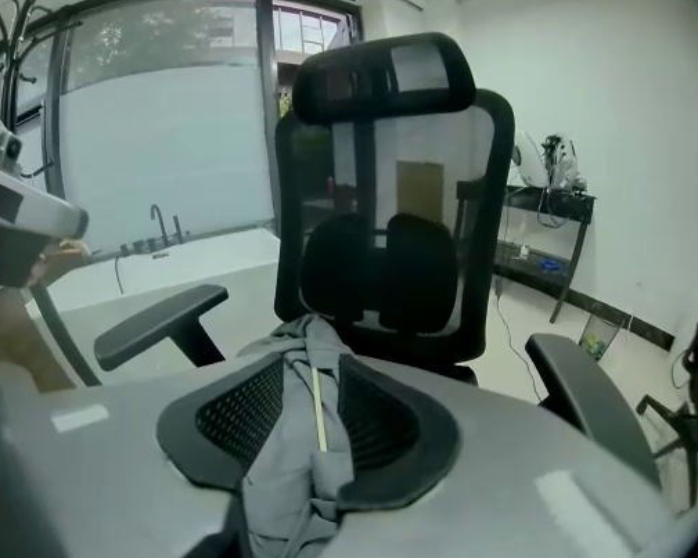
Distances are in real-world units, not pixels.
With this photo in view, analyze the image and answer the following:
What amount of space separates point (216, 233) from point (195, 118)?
0.868m

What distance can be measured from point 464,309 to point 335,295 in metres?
0.274

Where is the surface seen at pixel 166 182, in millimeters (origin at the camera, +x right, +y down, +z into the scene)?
(-1235, -657, 1003)

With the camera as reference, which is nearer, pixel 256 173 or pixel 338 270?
pixel 338 270

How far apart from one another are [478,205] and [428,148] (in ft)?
0.464

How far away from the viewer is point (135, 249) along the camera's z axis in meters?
0.933

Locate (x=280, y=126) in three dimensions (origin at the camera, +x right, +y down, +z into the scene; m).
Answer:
(-0.159, -0.377, 0.416)

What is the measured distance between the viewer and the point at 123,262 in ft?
2.818

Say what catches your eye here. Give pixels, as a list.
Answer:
- clothing [292,477]

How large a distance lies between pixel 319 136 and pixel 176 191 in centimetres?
134.3

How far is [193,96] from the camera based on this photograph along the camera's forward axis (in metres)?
0.856

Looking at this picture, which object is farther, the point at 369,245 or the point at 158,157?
the point at 158,157

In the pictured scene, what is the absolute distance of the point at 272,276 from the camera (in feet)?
2.697

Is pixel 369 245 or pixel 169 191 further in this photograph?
pixel 169 191

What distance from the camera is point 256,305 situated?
0.825 m

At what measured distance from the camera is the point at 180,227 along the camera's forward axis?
1.178 m

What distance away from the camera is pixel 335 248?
1.476ft

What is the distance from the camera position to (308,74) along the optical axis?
0.302m
